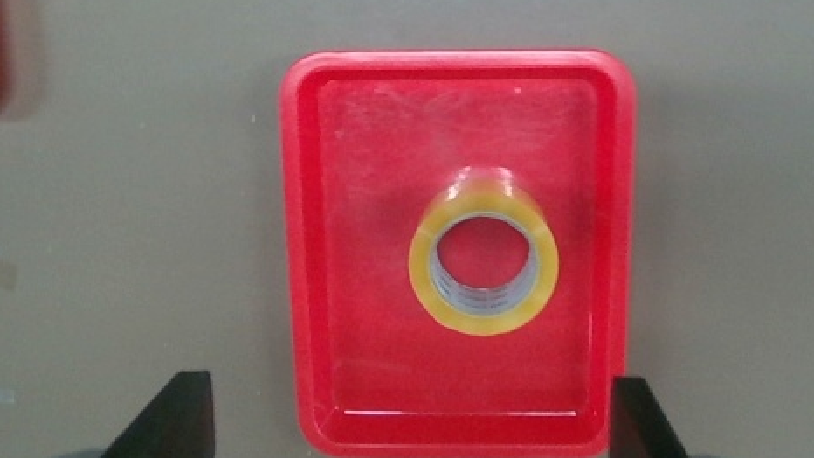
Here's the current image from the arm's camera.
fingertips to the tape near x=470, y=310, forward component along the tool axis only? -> 34.4 cm
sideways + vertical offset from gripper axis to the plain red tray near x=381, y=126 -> 4.9 cm left; 3.1 cm up
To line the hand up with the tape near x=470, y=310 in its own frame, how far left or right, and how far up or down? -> 2.1 cm right; 10.6 cm down
